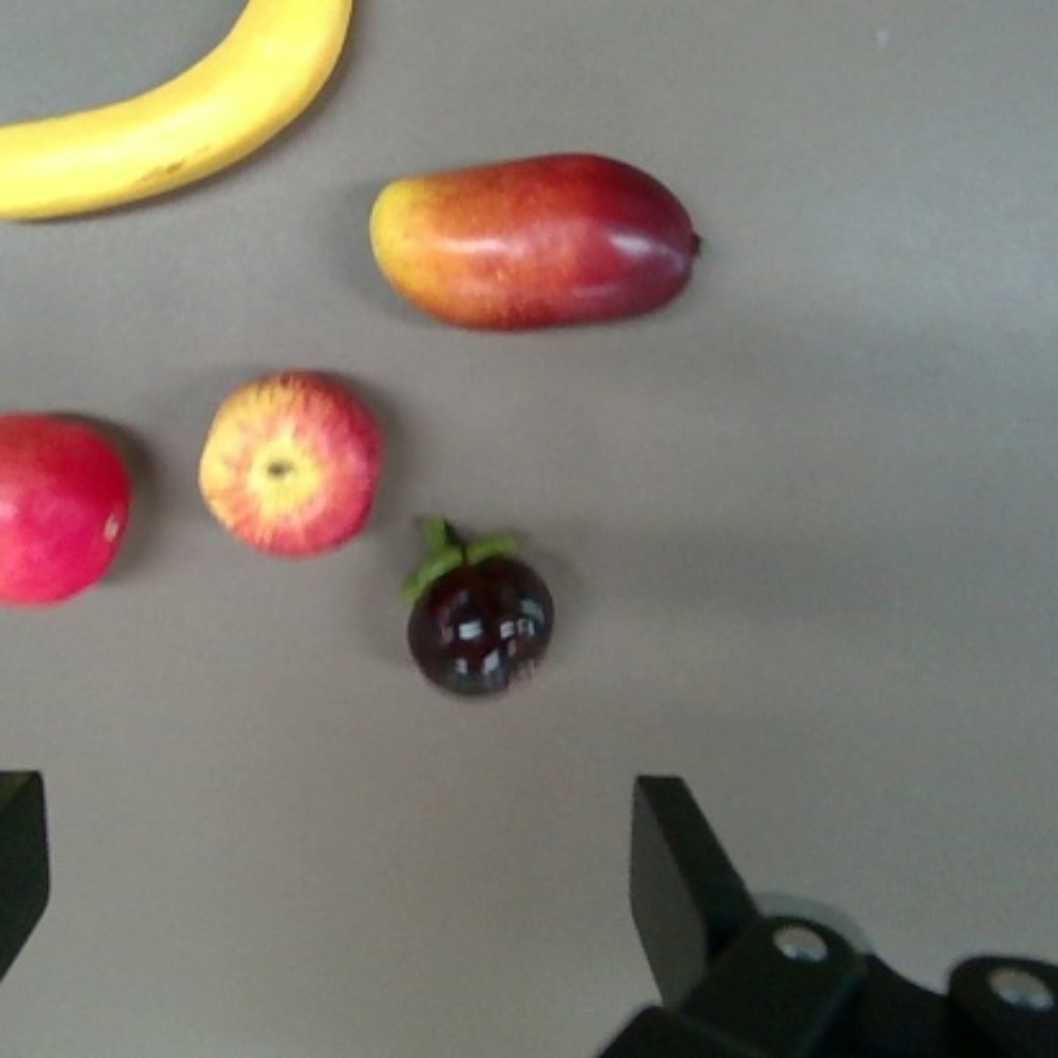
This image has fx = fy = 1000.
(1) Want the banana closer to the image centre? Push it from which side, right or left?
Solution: Left
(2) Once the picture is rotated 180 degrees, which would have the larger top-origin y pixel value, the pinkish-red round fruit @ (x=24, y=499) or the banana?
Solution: The banana
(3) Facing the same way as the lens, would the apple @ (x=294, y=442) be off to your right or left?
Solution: Left
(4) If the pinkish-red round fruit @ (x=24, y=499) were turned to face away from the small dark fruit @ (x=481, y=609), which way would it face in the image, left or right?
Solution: Left
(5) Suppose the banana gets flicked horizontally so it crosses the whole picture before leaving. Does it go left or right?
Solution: Right
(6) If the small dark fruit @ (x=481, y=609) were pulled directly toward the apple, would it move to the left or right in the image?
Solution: Left
